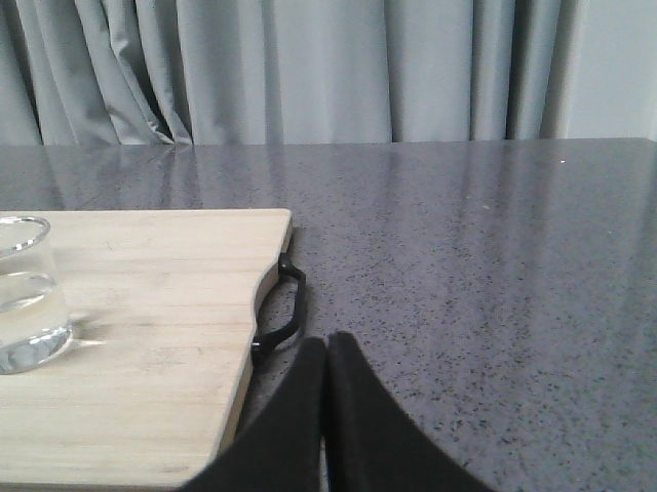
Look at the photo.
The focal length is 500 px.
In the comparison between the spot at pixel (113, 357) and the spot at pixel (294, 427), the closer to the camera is the spot at pixel (294, 427).
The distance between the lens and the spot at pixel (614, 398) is 0.237m.
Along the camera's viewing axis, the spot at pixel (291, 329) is 0.275m out.
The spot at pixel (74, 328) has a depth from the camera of 0.269m.
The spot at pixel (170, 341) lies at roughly 0.254m from the camera.
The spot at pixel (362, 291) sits 0.334m from the camera.
